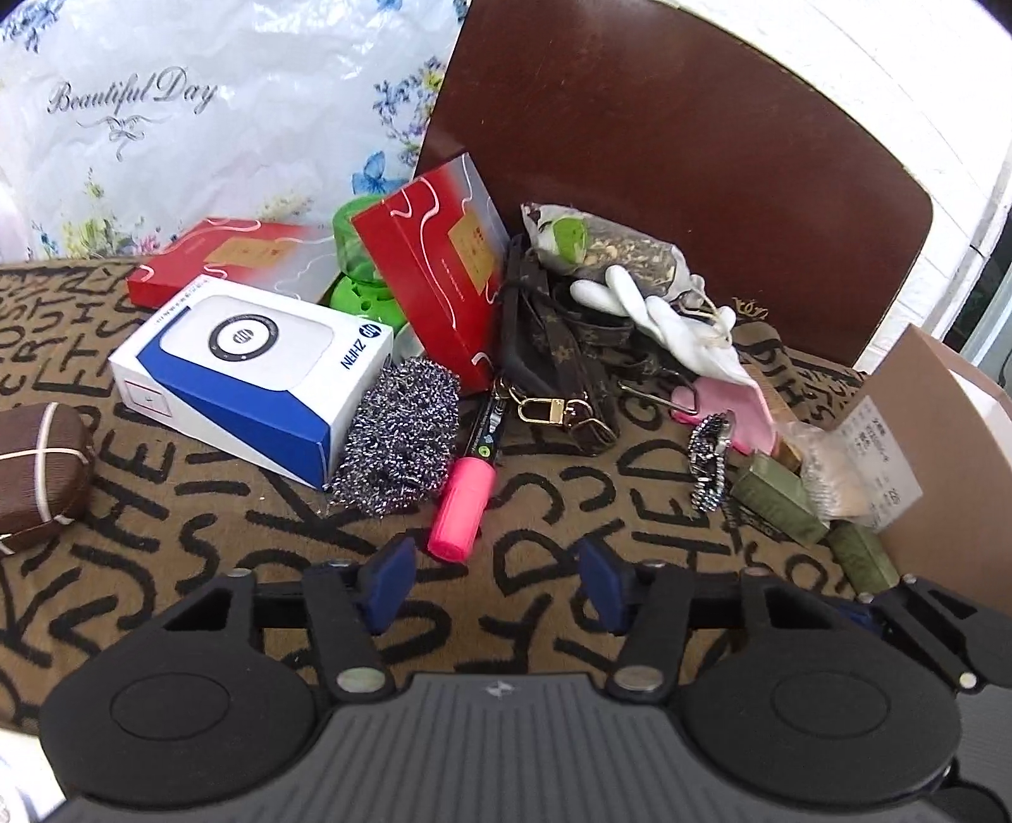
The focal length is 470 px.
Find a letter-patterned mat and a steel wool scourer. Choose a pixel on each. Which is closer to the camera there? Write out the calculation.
Letter-patterned mat: pixel (632, 482), depth: about 23.1 cm
Steel wool scourer: pixel (398, 437), depth: about 17.5 cm
Depths: 17.5 < 23.1
Closer to the camera: steel wool scourer
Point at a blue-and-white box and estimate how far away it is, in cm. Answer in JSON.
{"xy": [253, 374], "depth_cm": 17.0}
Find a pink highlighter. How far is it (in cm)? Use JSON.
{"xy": [462, 507], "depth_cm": 18.1}
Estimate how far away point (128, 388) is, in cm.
16.5
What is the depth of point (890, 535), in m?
0.211
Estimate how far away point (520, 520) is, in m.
0.201
